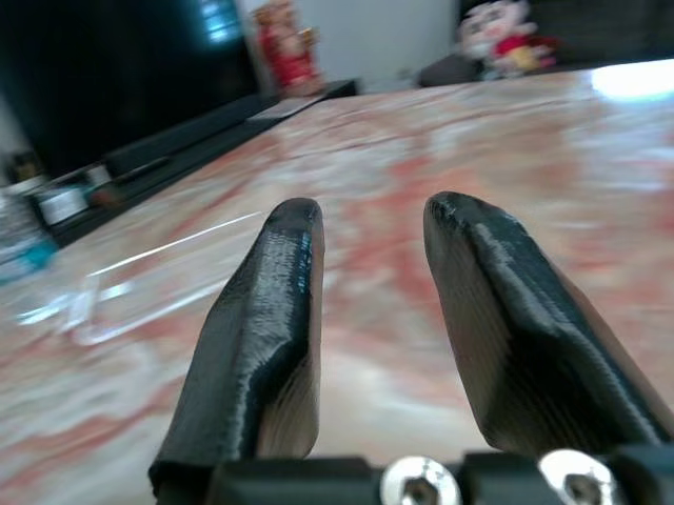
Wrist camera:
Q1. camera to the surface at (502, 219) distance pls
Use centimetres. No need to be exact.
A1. 7 cm

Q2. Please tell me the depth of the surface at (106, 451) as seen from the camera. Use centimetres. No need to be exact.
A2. 23 cm

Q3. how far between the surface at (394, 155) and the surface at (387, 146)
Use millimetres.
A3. 40 mm

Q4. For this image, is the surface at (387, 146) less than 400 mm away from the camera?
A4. no

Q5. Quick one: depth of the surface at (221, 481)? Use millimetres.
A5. 52 mm

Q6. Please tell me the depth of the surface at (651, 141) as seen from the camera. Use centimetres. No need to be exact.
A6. 42 cm

